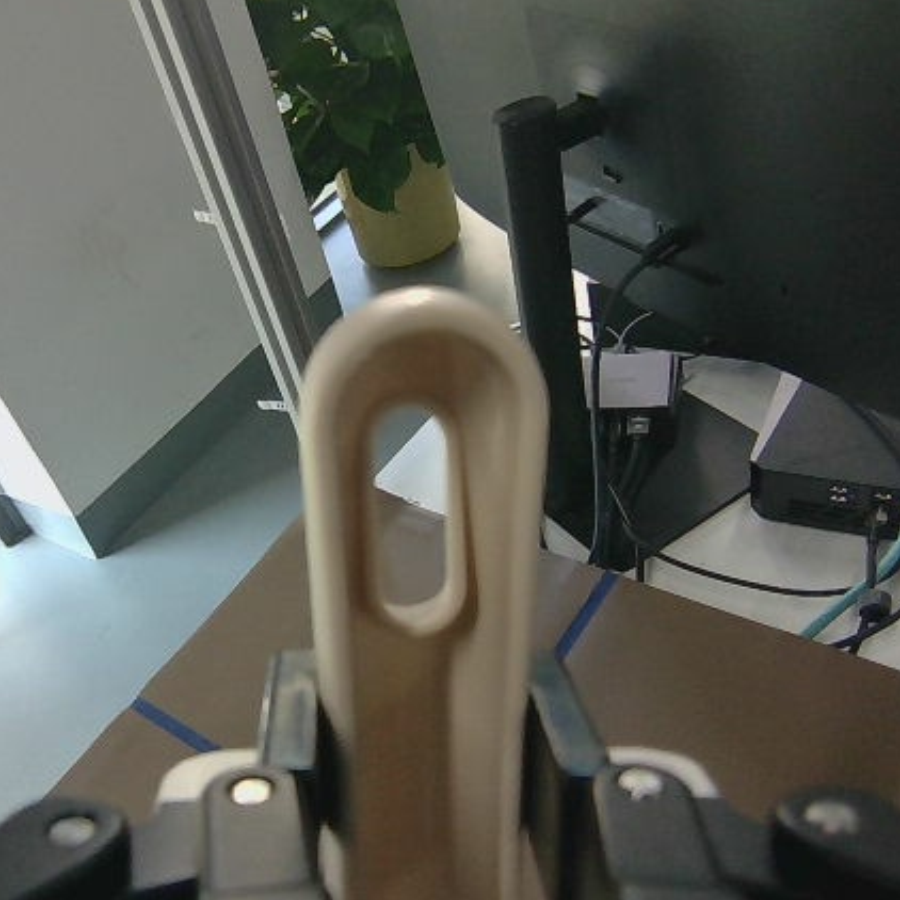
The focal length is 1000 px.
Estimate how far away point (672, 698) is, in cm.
57.2
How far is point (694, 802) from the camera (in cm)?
10.6
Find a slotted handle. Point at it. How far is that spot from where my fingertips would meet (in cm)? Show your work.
Where the fingertips would meet: at (420, 698), depth ≈ 15.9 cm
Slotted handle: at (421, 681), depth ≈ 14.0 cm
Forward = object depth - fingertip depth = 14.0 - 15.9 = -1.9 cm
Right of the fingertips ≈ -0.1 cm
Down from the fingertips ≈ -0.7 cm
Distance = sqrt(forward^2 + right^2 + down^2) = sqrt((-1.9)^2 + (-0.1)^2 + (-0.7)^2) = 2.0 cm
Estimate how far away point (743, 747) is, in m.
0.54
